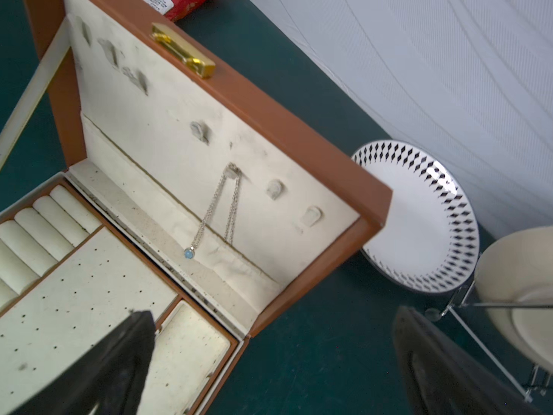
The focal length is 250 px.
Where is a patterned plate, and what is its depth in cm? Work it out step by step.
Pixel: (424, 248)
Endpoints: (409, 144), (426, 292)
Span in pixels = sqrt((426 - 409)**2 + (292 - 144)**2) = 149 px
Physical span ~ 20.5 cm
Distance = focal length * physical span / span in pixels = 250 * 20.5 / 149 = 34.4 cm
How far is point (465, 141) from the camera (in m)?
0.404
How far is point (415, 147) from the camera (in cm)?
40.6
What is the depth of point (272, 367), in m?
0.266
